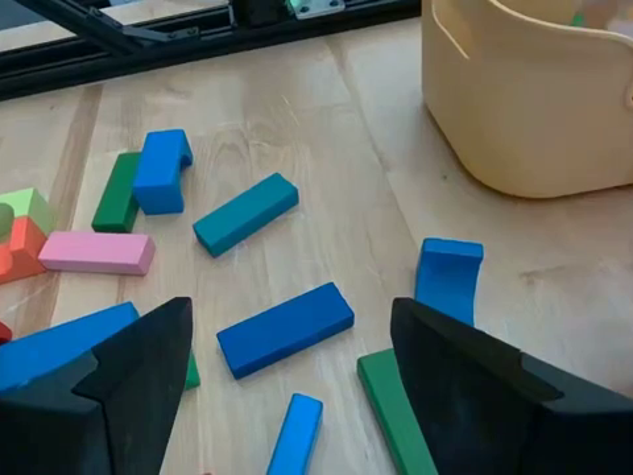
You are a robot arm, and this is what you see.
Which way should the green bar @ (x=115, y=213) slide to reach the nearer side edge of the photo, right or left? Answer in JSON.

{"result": "left"}

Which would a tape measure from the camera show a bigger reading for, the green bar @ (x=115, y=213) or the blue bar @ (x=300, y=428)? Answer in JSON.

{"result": "the green bar"}

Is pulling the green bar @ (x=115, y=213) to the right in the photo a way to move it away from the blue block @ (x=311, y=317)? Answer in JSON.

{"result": "no"}

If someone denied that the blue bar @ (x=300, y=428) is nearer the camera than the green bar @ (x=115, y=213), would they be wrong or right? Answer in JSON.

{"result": "wrong"}

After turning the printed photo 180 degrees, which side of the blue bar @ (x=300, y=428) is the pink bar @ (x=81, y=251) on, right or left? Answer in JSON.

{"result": "right"}

